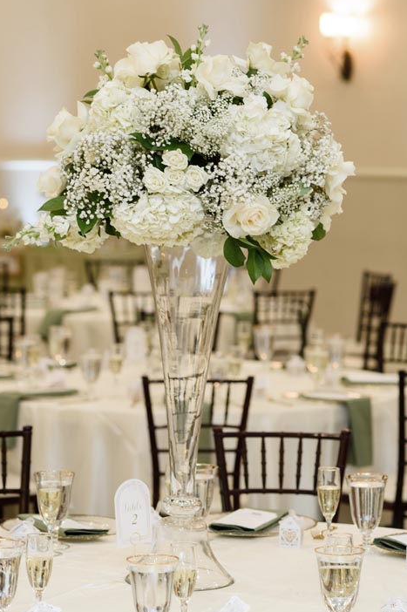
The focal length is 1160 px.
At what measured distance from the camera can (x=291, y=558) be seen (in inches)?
107

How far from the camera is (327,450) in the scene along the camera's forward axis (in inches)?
184

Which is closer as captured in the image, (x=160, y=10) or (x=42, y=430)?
(x=42, y=430)

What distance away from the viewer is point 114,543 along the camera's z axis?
9.34 feet

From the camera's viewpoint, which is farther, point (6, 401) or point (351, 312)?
point (351, 312)

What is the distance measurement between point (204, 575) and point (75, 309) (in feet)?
19.0

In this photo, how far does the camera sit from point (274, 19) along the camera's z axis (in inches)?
420

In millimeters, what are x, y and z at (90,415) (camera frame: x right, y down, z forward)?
(-442, 427, 4511)

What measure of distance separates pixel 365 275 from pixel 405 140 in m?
1.20

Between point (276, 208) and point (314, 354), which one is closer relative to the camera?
point (276, 208)

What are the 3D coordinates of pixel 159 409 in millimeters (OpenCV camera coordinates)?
(-172, 401, 4487)

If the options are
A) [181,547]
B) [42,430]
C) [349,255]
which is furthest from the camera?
[349,255]

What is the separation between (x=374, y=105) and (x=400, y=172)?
2.13 feet

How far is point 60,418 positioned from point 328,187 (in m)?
2.36

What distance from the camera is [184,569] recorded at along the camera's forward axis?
6.74 feet

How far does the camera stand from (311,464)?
454 cm

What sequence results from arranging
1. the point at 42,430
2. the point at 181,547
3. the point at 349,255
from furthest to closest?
the point at 349,255, the point at 42,430, the point at 181,547

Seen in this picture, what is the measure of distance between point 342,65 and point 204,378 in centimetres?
807

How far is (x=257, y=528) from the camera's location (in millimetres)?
2888

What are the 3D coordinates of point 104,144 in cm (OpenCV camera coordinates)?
(-21, -33, 239)

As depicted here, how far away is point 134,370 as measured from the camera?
552cm

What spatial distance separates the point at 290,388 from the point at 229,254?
2751mm

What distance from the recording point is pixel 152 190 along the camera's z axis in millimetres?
2327
